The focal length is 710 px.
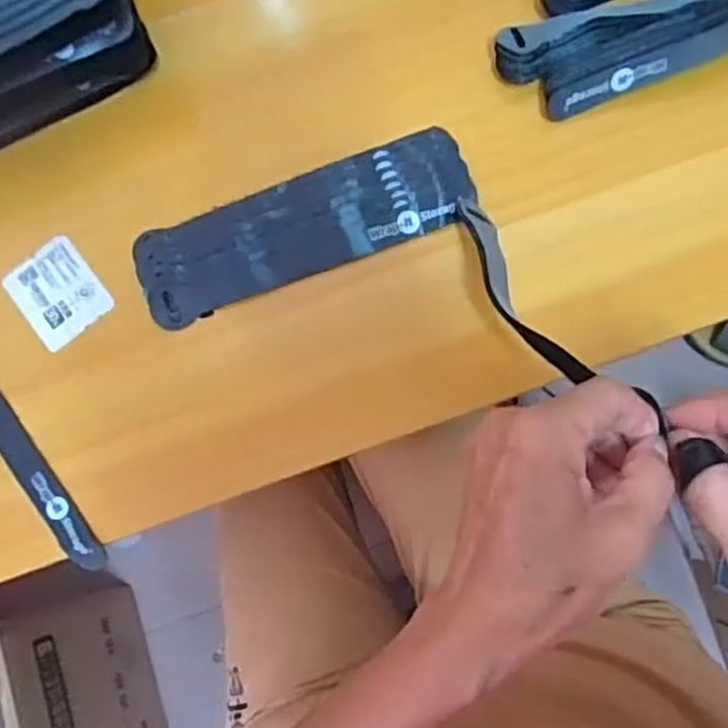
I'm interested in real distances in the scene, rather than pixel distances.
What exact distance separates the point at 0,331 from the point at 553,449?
35.1 cm

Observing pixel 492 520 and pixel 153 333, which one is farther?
pixel 153 333

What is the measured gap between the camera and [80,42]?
407 mm

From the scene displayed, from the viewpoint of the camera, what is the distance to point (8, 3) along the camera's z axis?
39.2cm

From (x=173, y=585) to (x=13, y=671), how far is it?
0.309 metres

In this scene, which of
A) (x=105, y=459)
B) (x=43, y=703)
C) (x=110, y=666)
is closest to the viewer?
(x=105, y=459)

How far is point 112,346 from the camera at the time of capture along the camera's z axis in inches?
16.78

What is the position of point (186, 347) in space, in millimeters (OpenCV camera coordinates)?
(-107, -8, 425)

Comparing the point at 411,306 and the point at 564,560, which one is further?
the point at 411,306

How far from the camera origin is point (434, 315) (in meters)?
0.419

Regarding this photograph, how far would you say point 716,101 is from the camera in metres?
0.422

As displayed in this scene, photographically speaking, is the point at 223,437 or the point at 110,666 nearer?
the point at 223,437

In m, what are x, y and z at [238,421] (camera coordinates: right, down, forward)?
(-0.075, 0.037, 0.422)

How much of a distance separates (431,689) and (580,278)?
0.823 feet

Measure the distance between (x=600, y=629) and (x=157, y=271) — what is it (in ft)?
1.117

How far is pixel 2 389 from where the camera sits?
0.427 metres

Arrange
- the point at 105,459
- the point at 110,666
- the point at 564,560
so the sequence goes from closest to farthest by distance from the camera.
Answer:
the point at 564,560, the point at 105,459, the point at 110,666

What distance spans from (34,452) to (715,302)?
40.4 cm

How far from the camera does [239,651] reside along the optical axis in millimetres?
487

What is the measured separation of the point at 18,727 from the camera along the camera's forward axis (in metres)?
0.609

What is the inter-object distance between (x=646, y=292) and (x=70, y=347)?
34.1 centimetres

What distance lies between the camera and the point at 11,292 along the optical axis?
0.436 metres

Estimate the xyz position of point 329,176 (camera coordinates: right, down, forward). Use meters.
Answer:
(-0.021, -0.110, 0.429)
